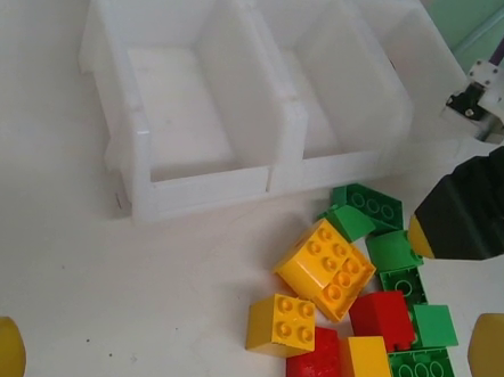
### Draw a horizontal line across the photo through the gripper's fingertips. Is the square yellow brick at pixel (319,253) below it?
No

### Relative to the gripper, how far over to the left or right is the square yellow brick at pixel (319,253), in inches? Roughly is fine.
Right by 2 inches

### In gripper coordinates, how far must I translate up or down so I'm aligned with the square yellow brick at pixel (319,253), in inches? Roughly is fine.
Down by 5 inches

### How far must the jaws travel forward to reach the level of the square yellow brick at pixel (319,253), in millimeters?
196 millimeters

